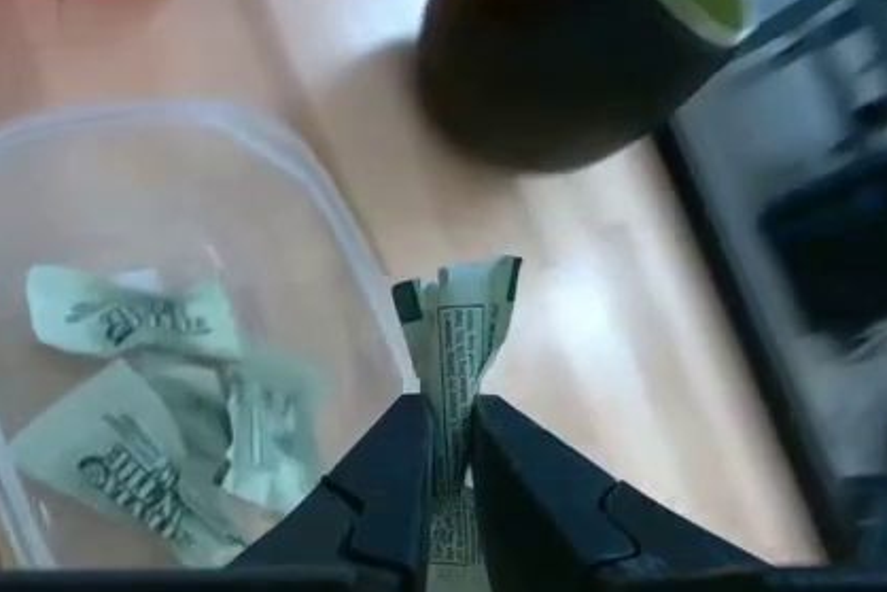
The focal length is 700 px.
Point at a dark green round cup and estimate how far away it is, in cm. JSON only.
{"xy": [580, 24], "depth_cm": 22.3}
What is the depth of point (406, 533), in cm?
6.5
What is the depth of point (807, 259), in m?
2.280
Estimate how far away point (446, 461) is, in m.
0.102
